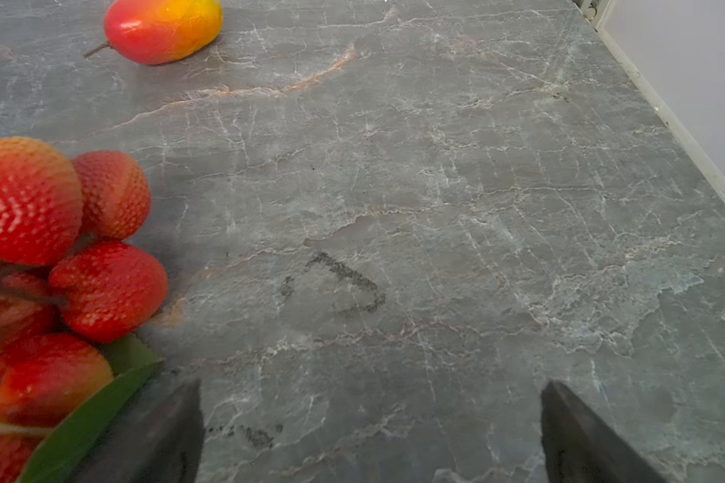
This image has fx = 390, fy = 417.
end effector aim correction toward the small red-orange-yellow mango-like fruit near (165, 18) = 0.13 metres to the left and 0.06 metres up.
sensor-to-small red-orange-yellow mango-like fruit near (165, 18) distance = 0.26 metres.
